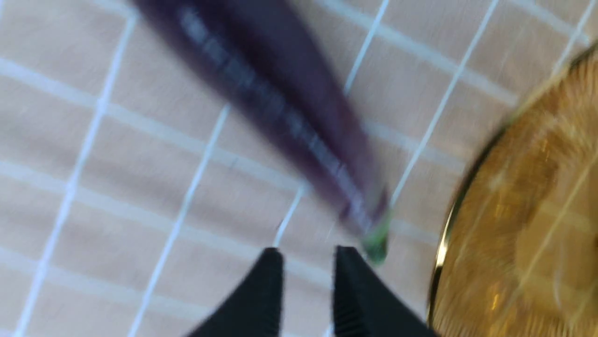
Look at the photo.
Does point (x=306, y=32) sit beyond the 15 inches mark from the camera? No.
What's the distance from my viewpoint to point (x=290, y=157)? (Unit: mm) 196 millimetres.
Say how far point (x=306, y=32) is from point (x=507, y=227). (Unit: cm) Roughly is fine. 15 centimetres.
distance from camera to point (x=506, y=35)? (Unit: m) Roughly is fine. 0.20 metres.
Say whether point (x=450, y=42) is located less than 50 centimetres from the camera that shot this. Yes.
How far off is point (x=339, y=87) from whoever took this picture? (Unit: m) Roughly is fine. 0.20 metres.
